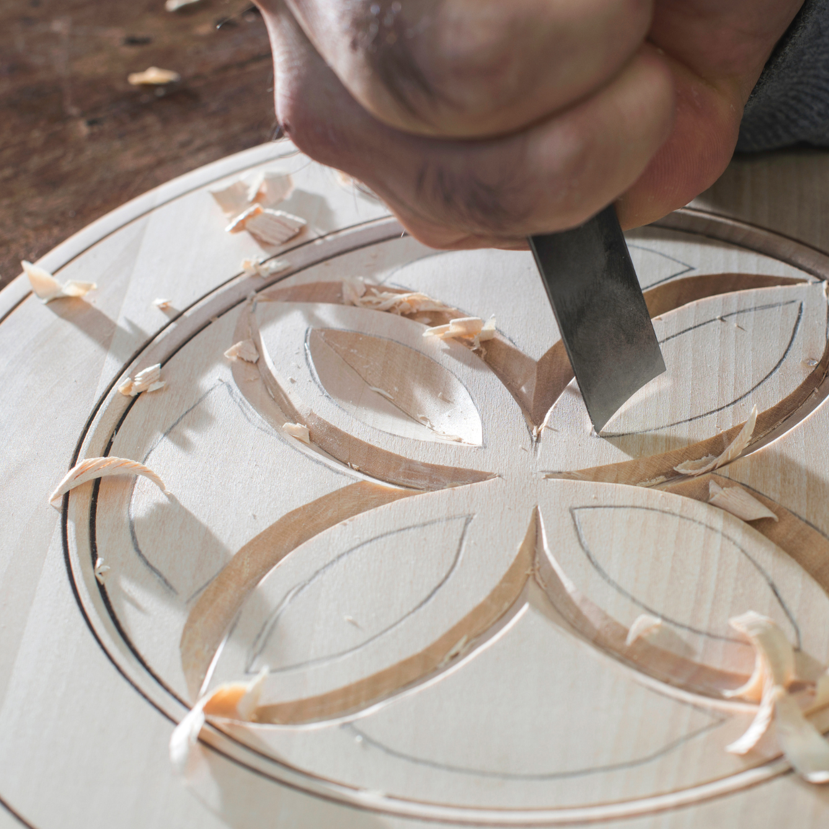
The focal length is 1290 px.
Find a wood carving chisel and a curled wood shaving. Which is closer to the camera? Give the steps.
Wood carving chisel: at (600, 312), depth ≈ 19.9 cm
Curled wood shaving: at (786, 708), depth ≈ 16.6 cm
Depths: 16.6 < 19.9
Answer: curled wood shaving
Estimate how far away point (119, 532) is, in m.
0.189
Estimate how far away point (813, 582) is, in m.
0.182
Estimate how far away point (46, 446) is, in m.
0.201
